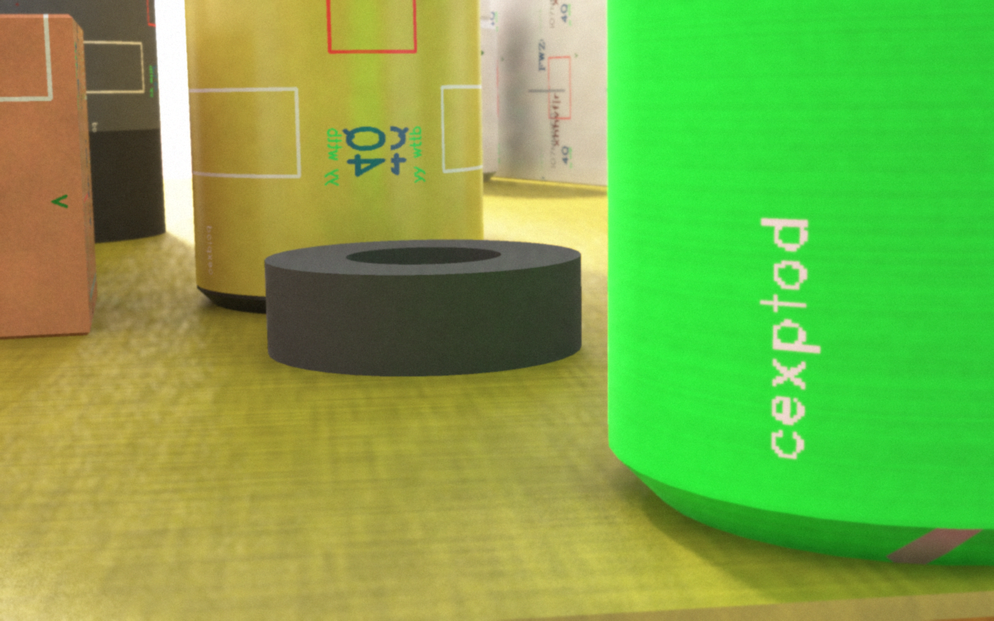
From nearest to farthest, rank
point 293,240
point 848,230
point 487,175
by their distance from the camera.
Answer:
point 848,230 → point 293,240 → point 487,175

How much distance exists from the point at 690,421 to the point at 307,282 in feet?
0.41

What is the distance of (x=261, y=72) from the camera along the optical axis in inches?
13.26

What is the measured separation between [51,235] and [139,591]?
17.8 centimetres

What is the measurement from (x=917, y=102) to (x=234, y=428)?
12.5 centimetres

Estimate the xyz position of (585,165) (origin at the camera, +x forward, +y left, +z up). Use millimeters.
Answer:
(807, -49, 80)

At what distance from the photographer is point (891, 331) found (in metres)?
0.15

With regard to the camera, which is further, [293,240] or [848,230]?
[293,240]

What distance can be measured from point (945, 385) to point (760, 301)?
21 millimetres

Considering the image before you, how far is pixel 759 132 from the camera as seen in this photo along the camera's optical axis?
15.6 cm

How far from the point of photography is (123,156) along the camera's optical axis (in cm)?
53.0

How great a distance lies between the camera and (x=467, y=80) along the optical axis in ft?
1.17

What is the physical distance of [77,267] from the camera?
32.0 cm

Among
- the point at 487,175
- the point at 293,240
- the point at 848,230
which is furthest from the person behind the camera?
the point at 487,175

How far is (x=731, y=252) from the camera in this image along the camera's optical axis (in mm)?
160

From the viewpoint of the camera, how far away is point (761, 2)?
154 mm

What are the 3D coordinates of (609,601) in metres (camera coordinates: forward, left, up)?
(0.151, -0.012, -0.030)

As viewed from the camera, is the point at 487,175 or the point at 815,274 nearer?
the point at 815,274

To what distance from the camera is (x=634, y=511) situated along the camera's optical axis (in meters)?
0.18

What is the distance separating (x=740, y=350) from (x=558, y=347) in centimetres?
12.5

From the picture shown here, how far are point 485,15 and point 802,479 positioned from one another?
27.48 inches

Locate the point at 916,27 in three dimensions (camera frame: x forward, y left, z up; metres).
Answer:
(0.147, -0.042, 0.029)
